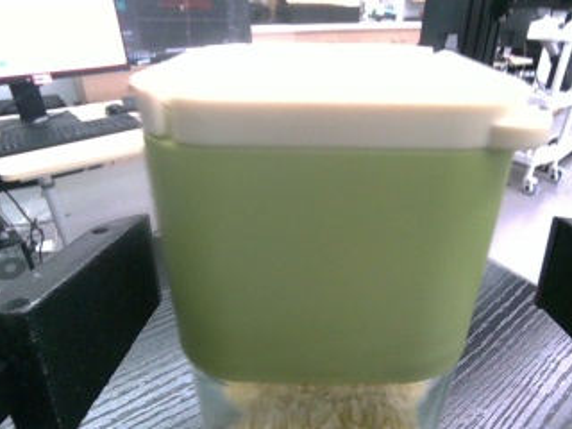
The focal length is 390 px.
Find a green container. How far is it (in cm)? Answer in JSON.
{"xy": [329, 168], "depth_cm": 5.3}
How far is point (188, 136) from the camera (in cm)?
5.2
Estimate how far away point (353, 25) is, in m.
2.658
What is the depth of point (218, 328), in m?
0.067
